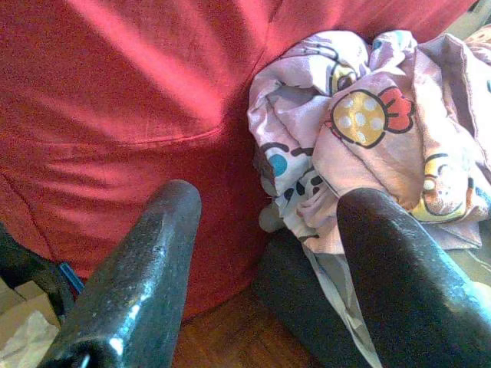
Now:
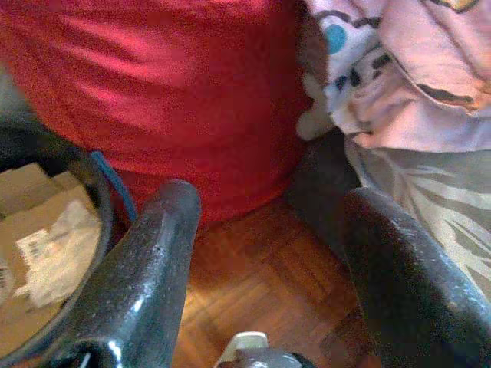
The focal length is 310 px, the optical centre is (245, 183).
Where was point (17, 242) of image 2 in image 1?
out of view
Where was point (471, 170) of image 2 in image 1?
hidden
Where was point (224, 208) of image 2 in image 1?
[191, 305]
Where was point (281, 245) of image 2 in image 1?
[250, 339]
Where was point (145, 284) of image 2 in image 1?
on the gripper
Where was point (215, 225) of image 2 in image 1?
[182, 321]
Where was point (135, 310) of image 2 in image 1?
on the gripper
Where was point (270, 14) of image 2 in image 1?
[225, 141]
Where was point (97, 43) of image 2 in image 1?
[74, 179]
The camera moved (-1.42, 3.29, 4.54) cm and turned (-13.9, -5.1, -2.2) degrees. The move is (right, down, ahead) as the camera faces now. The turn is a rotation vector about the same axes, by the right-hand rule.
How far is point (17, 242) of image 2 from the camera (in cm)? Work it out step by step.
Match in image 1: out of view, so can't triangulate
Depth ≈ 45.8 cm
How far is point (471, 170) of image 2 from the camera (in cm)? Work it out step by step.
Match in image 1: hidden, so can't triangulate
Depth ≈ 29.8 cm
